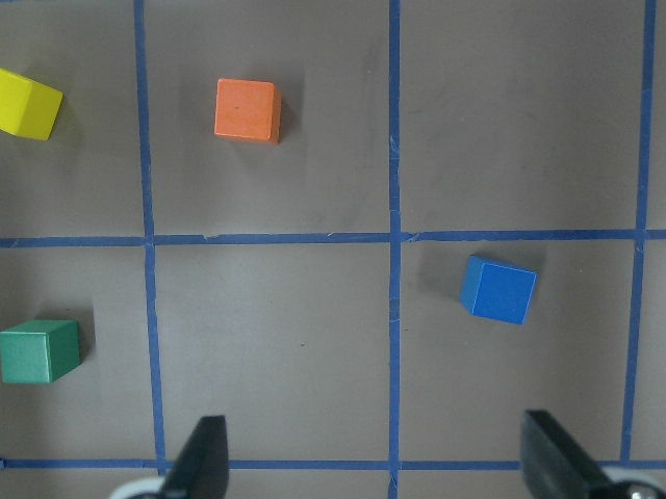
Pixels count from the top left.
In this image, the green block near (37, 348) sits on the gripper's left.
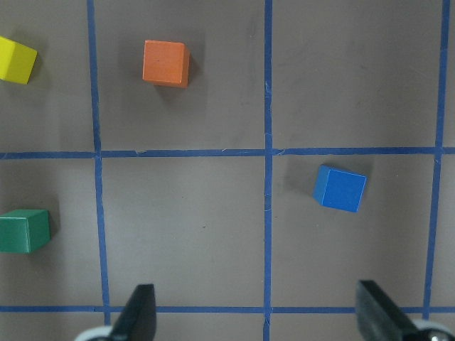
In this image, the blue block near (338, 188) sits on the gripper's right.
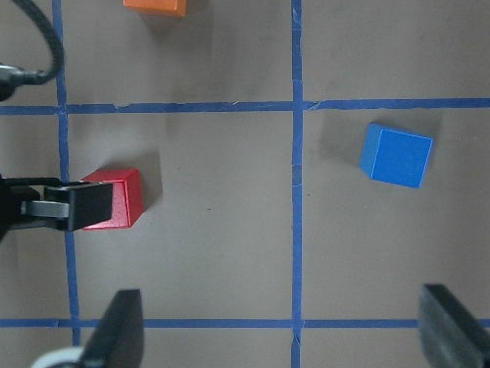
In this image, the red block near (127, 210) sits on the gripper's left.
